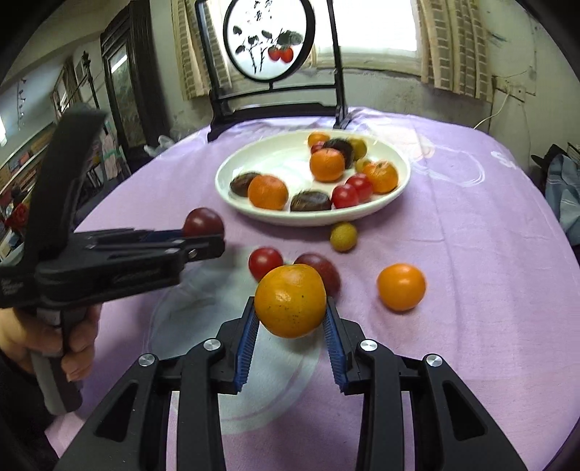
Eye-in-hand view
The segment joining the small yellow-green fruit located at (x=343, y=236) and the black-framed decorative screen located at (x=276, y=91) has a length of 45.1 cm.
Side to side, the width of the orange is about 3.5 cm.
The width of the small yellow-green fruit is 2.6 cm.
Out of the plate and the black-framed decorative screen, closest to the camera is the plate.
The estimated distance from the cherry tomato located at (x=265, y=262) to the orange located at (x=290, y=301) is 8.3 cm.
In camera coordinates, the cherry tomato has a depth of 17.7 cm.
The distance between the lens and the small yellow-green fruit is 19.3 cm.
